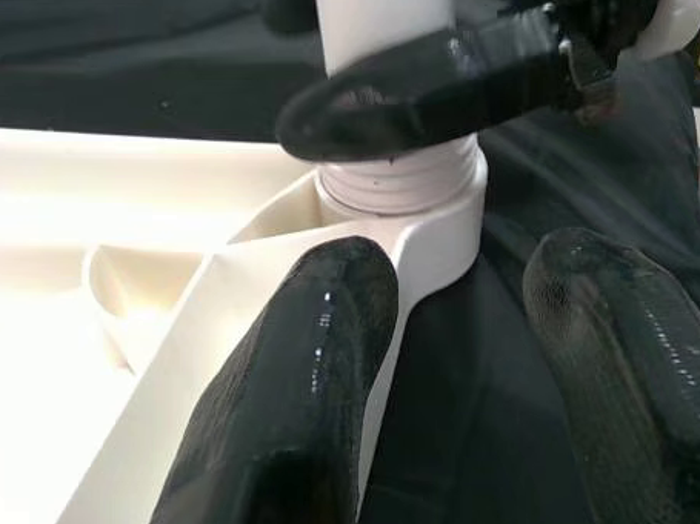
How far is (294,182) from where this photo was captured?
8.84 inches

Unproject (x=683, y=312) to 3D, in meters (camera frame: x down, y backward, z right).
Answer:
(0.006, -0.066, 0.037)

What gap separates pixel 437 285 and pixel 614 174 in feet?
0.350

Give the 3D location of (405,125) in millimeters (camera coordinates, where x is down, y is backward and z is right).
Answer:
(-34, -154, 14)

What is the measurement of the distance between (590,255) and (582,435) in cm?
2.3

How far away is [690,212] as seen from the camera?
25.0 centimetres

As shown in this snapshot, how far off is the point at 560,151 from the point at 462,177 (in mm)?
99

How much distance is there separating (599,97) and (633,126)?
15.1 cm

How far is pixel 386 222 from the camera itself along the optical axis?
0.205 meters

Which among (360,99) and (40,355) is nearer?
(360,99)

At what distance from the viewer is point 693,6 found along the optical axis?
0.152m

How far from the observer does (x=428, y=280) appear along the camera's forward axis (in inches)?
8.73

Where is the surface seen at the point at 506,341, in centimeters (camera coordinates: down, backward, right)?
(2.7, -21.1, 5.4)

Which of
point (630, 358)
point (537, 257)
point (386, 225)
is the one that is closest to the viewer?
point (630, 358)

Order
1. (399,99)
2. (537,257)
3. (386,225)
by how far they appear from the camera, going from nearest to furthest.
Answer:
(537,257) < (399,99) < (386,225)

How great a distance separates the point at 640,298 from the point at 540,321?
0.082 feet

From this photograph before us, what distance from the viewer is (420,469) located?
0.589 feet

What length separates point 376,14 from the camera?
16.6 centimetres

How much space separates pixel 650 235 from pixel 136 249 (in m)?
0.194

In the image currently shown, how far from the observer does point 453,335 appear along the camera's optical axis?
216mm

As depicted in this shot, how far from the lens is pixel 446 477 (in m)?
0.177

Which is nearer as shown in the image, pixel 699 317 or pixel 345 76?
pixel 699 317

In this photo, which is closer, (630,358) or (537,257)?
(630,358)
